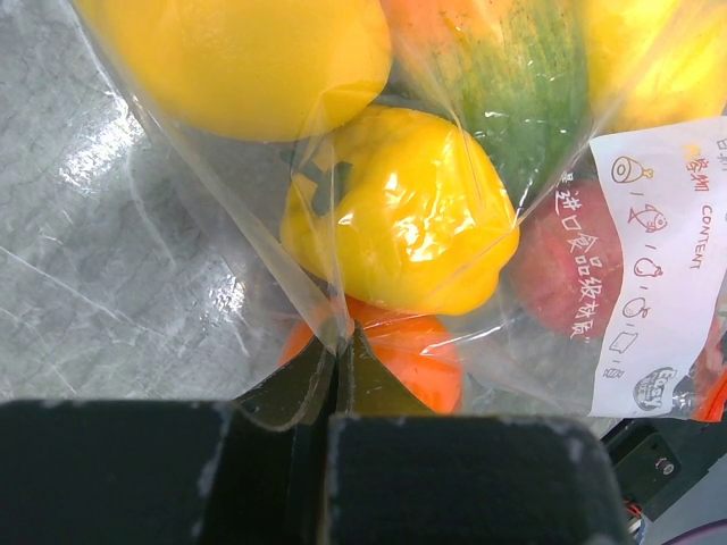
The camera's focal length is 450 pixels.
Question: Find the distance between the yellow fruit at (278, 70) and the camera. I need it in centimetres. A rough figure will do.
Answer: Around 12 cm

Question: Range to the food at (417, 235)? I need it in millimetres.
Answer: Around 133 mm

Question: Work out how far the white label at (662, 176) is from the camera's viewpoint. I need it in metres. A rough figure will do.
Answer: Around 0.15 m

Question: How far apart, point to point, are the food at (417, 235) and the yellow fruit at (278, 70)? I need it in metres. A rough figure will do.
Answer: Around 0.06 m

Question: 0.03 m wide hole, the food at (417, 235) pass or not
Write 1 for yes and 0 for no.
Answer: 0

